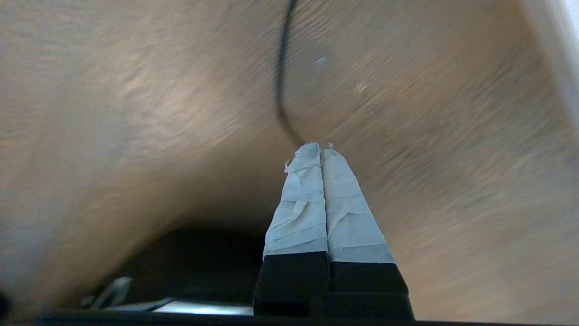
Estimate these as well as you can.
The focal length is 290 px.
[INFO] depth to pixel x=90, y=158: 0.589 m
[INFO] pixel x=292, y=143 distance from lens: 0.614 m
[INFO] farther item, pixel x=123, y=222 vs pixel x=85, y=55: Pixel x=123, y=222
[INFO] measured depth of pixel x=557, y=184: 0.771 m
[INFO] pixel x=322, y=43 distance to camera: 0.488 m
[INFO] pixel x=123, y=222 / pixel x=557, y=184 distance: 1.113 m
[INFO] pixel x=556, y=112 depth (from camera): 0.620 m
